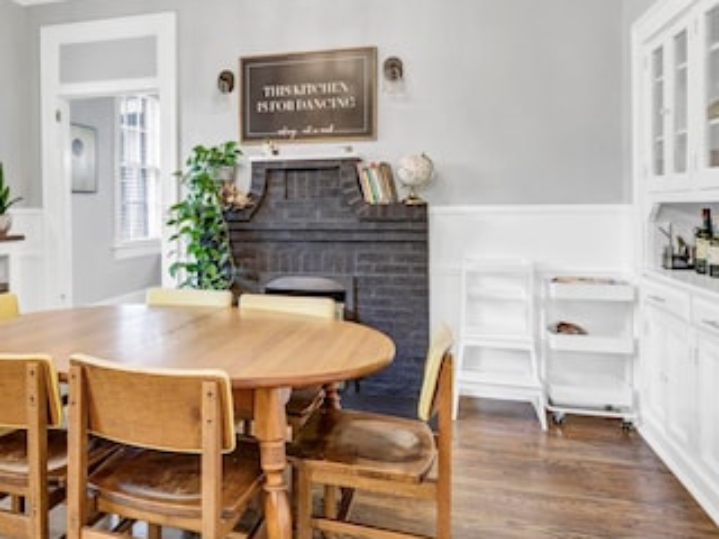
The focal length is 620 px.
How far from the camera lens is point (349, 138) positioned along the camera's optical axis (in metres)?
4.21

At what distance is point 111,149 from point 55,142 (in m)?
1.48

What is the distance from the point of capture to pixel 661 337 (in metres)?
3.33

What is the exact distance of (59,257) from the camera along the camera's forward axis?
478cm

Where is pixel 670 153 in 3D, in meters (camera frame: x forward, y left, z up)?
(3.28, -1.46, 0.58)

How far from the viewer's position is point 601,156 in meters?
4.02

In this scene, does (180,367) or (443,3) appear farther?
(443,3)

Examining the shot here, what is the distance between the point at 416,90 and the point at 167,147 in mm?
1829

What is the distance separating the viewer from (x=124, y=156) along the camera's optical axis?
641cm

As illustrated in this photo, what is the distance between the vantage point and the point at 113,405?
152 cm

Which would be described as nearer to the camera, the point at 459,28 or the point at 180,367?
the point at 180,367

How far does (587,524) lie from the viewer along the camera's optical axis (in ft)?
8.61

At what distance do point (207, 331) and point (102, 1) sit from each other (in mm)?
3513

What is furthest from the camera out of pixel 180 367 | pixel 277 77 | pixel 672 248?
pixel 277 77

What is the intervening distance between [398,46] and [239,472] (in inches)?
125

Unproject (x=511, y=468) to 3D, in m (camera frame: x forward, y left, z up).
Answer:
(3.12, -0.66, -0.89)

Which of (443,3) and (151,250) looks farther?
(151,250)

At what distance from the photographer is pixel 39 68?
457 cm

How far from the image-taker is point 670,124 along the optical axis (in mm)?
3271

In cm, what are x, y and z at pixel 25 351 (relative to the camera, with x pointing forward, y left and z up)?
(181, 104, -26)

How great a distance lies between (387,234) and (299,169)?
2.38 ft

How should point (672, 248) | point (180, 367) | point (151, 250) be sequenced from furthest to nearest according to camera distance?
1. point (151, 250)
2. point (672, 248)
3. point (180, 367)

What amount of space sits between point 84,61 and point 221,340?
11.6 feet
